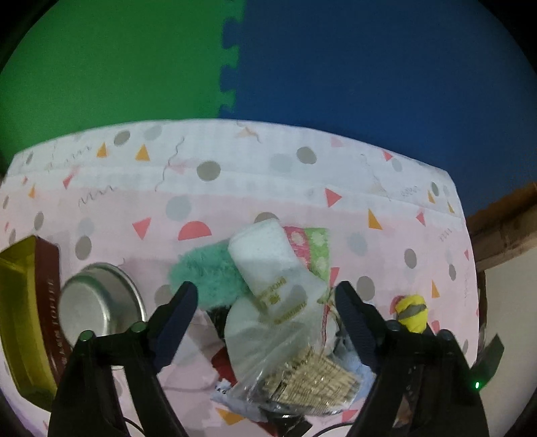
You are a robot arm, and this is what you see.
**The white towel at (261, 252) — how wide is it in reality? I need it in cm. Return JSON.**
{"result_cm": 4.6}

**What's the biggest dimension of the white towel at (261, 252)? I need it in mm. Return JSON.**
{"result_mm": 79}

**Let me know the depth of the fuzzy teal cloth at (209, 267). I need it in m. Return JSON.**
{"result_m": 0.174}

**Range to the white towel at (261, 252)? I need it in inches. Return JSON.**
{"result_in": 6.3}

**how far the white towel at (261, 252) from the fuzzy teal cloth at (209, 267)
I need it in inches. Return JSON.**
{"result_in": 2.0}

